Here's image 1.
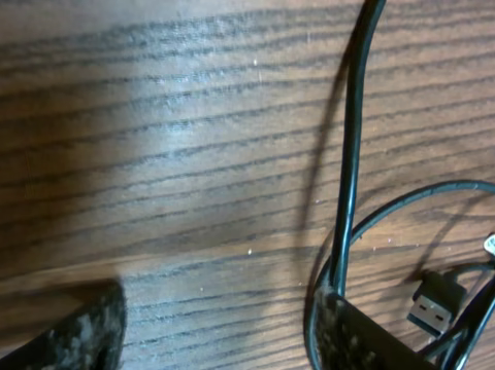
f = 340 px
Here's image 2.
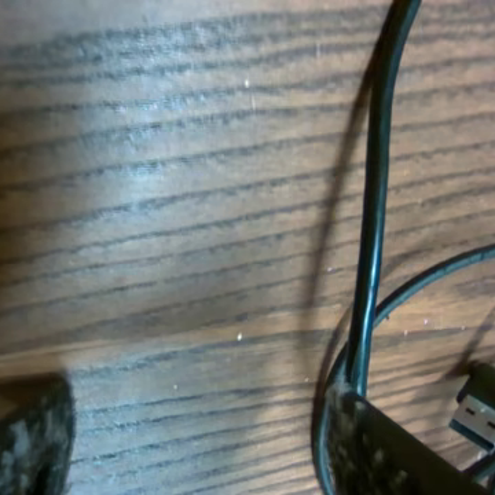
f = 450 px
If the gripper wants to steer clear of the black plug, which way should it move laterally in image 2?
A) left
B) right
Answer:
A) left
